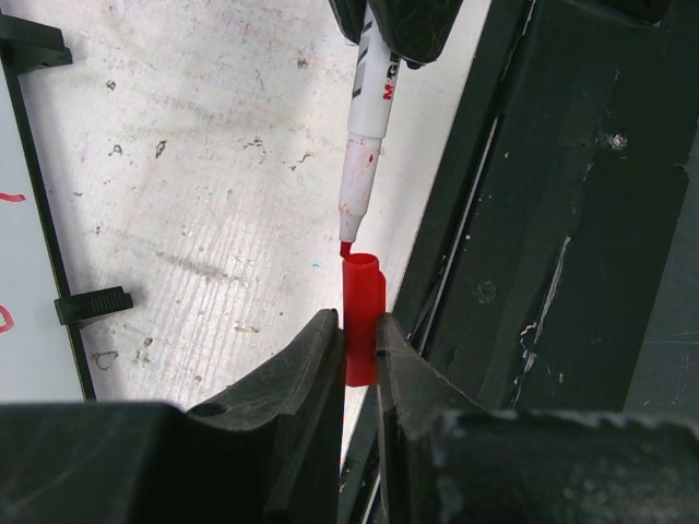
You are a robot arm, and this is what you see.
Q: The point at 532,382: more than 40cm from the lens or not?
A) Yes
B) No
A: B
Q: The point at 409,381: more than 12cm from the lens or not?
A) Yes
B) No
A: B
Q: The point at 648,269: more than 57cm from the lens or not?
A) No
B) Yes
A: A
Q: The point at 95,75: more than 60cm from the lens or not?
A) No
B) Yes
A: A
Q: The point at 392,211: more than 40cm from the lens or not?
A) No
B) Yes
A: A
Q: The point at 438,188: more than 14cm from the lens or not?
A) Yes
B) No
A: A
